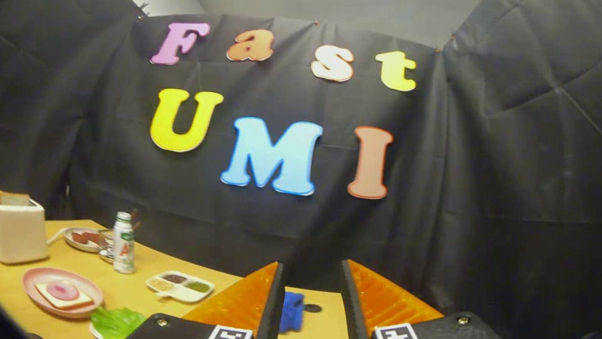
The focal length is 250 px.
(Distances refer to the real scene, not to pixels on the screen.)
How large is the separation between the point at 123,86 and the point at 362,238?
861mm

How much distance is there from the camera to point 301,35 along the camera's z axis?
1.936 feet

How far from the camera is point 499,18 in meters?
0.330

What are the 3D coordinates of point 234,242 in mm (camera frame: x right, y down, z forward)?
(-156, 196, 558)

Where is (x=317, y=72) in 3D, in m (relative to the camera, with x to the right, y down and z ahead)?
(0.039, -0.274, 0.580)

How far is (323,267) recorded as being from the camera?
0.554 metres

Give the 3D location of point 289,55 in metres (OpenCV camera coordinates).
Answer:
(-0.035, -0.338, 0.595)

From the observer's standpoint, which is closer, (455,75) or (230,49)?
(455,75)

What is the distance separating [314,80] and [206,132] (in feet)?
0.990

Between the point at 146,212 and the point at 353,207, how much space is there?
0.526m

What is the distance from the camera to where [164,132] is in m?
0.587

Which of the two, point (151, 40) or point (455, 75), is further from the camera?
point (151, 40)

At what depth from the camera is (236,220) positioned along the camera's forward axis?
1.852ft

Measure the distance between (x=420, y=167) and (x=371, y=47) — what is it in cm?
37.3

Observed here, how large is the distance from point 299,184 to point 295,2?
22.92 inches

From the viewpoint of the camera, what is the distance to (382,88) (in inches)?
22.42

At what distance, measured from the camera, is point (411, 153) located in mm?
555

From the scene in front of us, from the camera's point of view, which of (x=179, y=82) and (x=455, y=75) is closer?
(x=455, y=75)

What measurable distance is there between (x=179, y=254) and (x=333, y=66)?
664mm

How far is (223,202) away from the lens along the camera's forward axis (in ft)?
1.859

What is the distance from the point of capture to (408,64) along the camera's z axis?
0.547 metres
